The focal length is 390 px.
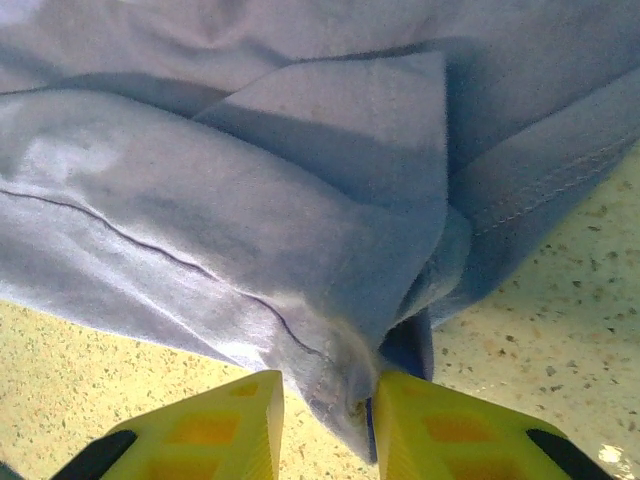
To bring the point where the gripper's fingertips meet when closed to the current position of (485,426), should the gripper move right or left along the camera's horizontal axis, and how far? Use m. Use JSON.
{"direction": "right", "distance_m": 0.026}

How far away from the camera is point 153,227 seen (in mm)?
147

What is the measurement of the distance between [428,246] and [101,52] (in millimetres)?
169

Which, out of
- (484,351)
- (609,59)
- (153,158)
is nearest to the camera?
(609,59)

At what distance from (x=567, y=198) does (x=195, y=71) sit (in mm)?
139

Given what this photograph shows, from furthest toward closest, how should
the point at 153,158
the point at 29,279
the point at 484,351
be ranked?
the point at 29,279 > the point at 153,158 > the point at 484,351

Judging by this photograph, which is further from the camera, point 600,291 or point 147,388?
point 147,388

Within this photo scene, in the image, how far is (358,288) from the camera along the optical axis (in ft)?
0.350

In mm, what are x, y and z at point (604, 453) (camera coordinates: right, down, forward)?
(83, 61, 114)

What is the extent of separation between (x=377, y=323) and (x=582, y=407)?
0.230 feet

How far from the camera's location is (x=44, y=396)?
0.256 meters

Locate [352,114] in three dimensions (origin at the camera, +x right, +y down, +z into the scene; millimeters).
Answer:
(10, -41, 124)

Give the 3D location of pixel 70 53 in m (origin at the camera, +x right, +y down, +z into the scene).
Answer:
(-0.118, -0.090, 0.182)

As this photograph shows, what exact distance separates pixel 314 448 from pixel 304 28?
16.0 centimetres

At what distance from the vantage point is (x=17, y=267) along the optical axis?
0.200 m

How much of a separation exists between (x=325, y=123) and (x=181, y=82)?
71 mm

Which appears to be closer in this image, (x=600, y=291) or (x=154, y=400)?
(x=600, y=291)

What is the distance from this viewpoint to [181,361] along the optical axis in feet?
0.629

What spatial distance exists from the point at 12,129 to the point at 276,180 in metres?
0.147

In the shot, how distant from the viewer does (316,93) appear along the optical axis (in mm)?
128

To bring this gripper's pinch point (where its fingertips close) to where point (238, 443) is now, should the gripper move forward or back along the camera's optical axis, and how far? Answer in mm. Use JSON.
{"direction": "back", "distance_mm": 32}

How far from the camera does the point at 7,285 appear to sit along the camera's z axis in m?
0.202

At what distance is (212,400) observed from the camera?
0.075m

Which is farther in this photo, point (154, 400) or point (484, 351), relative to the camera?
point (154, 400)

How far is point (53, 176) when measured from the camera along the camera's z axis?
0.175 meters

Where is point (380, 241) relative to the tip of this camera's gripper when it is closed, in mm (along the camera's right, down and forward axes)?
(15, -35, 18)

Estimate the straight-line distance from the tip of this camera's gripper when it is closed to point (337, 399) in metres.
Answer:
0.012
